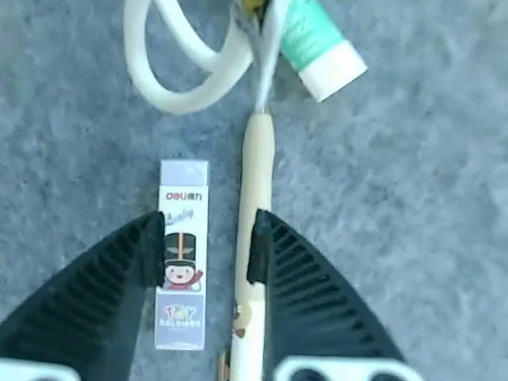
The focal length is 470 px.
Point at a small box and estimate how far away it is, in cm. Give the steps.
Pixel: (183, 177)
Edge pixels: (179, 349), (183, 161)
Apparent size = sqrt((183 - 179)^2 + (349 - 161)^2) = 188 px
True size ≈ 6.0 cm
Depth = focal length * true size / apparent size = 470 * 6.0 / 188 = 15.0 cm
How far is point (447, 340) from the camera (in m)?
0.16
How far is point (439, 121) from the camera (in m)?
0.17
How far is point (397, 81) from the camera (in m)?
0.17
